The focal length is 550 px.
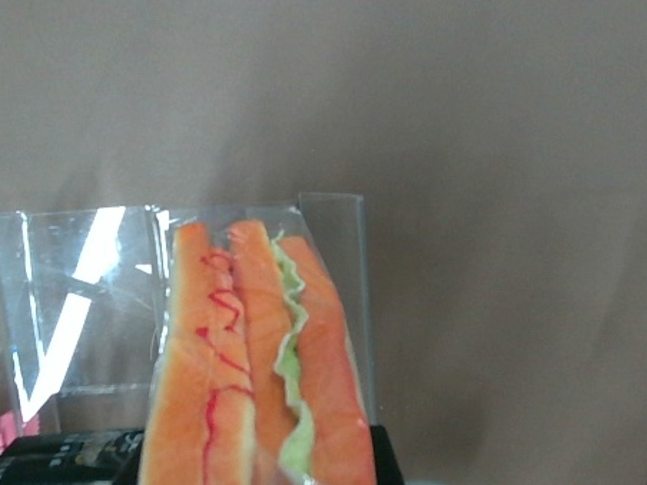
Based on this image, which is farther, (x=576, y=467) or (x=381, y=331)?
(x=576, y=467)

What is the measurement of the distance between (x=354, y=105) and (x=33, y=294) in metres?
0.23

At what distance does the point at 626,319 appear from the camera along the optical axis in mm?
396

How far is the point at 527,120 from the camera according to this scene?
14.54 inches

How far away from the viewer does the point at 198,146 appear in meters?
0.34

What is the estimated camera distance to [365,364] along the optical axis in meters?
0.36

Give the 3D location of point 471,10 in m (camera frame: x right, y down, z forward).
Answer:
(0.094, -0.148, 0.357)

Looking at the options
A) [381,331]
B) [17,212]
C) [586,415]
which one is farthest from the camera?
[586,415]

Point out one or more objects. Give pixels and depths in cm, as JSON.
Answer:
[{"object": "sandwich", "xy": [251, 399], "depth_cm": 12.7}]

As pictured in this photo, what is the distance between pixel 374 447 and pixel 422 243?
24.7 cm

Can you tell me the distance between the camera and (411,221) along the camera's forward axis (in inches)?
14.30

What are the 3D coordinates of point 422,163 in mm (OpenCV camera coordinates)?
(64, -51, 361)

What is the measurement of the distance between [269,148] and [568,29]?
212 mm

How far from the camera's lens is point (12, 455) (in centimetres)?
22.2

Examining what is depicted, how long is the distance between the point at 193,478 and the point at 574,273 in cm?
34.2

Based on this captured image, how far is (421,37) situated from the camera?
35.3cm

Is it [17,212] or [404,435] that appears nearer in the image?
[17,212]

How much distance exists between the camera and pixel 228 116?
339 millimetres
